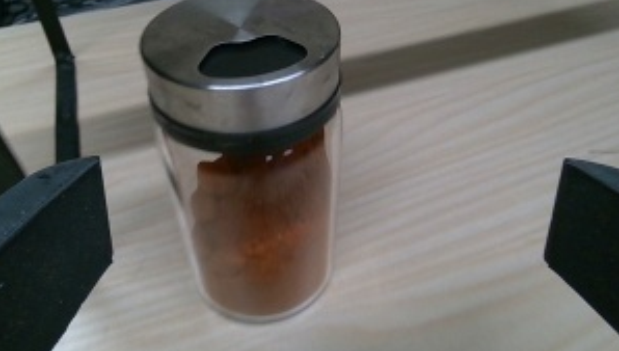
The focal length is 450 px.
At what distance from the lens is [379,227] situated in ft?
0.701

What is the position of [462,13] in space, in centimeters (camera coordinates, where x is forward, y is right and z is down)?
(39.6, 13.4, -14.3)

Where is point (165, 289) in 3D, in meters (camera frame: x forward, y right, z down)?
(0.185, -0.060, 0.047)

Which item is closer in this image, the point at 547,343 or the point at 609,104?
the point at 547,343

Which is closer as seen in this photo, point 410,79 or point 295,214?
point 295,214

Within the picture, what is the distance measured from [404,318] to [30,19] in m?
2.204

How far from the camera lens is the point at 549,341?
0.570ft

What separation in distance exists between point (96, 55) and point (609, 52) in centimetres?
39.0

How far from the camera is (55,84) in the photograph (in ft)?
0.984

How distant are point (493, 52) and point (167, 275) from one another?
285mm

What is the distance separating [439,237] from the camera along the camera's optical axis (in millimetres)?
210

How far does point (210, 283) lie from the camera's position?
168 mm

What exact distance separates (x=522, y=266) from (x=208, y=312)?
0.437 feet

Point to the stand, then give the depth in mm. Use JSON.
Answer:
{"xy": [59, 96], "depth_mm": 286}

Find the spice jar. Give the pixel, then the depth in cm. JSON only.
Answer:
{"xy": [246, 150], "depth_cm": 11.9}

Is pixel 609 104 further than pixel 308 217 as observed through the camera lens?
Yes

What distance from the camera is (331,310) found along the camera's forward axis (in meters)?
0.181

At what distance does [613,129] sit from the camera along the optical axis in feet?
0.897

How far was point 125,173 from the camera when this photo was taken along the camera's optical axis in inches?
9.31
